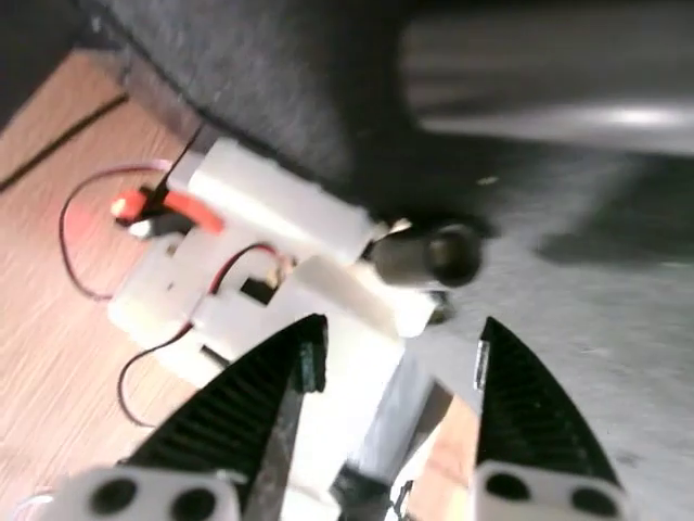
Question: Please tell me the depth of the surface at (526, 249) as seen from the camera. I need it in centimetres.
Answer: 11.8 cm

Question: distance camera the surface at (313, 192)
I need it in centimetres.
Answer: 14.9 cm

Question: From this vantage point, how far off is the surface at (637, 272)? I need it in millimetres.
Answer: 102 mm

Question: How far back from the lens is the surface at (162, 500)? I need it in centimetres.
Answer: 7.1 cm

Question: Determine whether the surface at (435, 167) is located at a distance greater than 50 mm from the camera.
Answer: Yes

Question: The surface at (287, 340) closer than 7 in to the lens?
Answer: Yes

